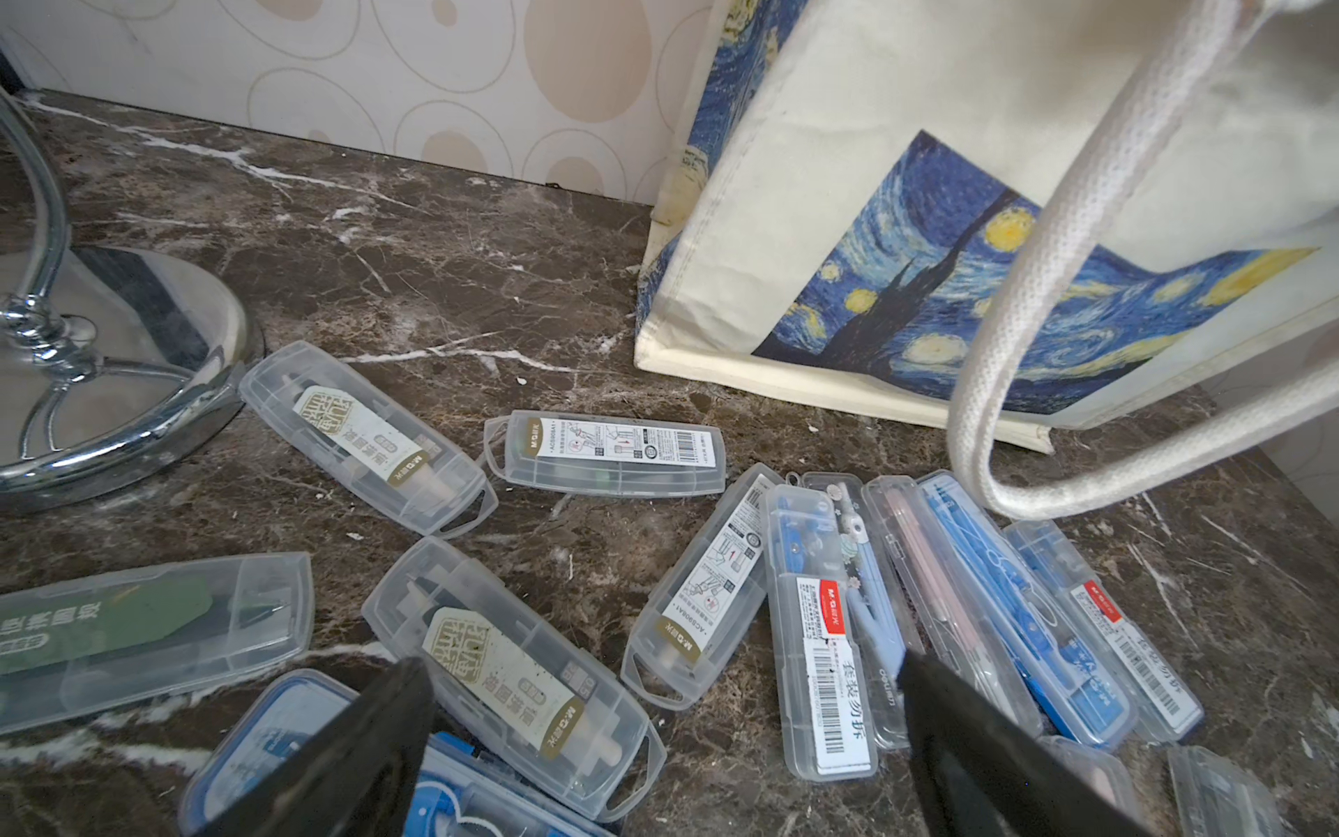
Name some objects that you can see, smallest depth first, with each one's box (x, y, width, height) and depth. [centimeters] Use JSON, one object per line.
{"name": "clear plastic case", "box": [178, 669, 433, 168], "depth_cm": 17.0}
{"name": "clear plastic case", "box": [362, 536, 303, 286], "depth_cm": 18.9}
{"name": "white paper bag", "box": [636, 0, 703, 450], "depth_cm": 20.3}
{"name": "clear plastic case", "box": [764, 485, 114, 297], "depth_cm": 21.3}
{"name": "clear plastic case", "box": [621, 463, 163, 246], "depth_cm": 22.1}
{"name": "clear plastic case", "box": [239, 341, 258, 196], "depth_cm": 23.0}
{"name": "clear plastic case", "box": [799, 472, 125, 279], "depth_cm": 25.2}
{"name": "clear plastic case", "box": [919, 472, 218, 277], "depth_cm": 25.3}
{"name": "clear plastic case", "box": [863, 476, 180, 261], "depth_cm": 25.6}
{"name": "clear plastic case", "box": [484, 410, 242, 87], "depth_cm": 25.8}
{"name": "clear plastic case", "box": [1004, 520, 200, 223], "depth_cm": 26.1}

